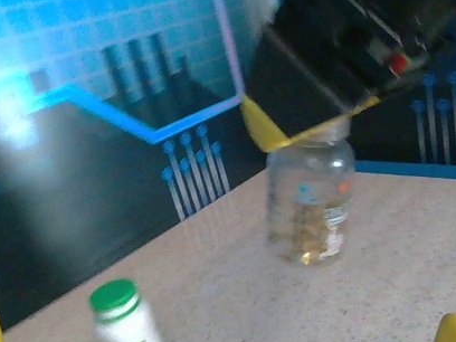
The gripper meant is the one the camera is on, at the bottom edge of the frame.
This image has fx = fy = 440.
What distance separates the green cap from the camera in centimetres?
35.2 centimeters
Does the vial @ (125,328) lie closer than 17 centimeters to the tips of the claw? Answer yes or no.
no
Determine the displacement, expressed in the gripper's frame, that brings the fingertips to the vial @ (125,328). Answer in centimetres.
7.1 centimeters left / 19.1 centimeters down / 18.3 centimeters forward
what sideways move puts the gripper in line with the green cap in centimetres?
8.1 centimeters left
